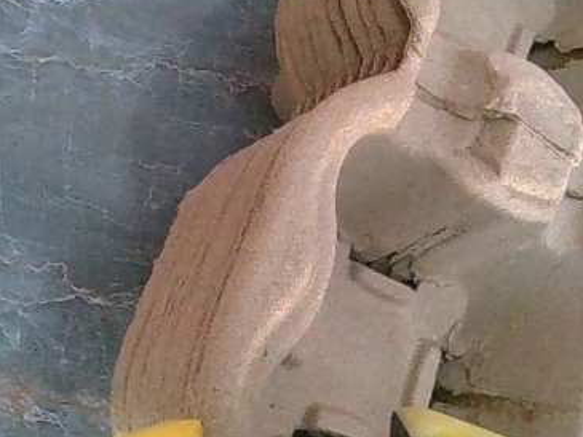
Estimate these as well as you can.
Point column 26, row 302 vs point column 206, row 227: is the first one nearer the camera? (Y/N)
N
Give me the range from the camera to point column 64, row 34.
7.4 inches
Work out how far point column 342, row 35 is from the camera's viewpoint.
5.8 inches
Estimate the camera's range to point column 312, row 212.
4.2 inches
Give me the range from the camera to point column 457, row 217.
5.6 inches
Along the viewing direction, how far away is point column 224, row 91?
8.4 inches
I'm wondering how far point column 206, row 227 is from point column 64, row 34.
4.1 inches
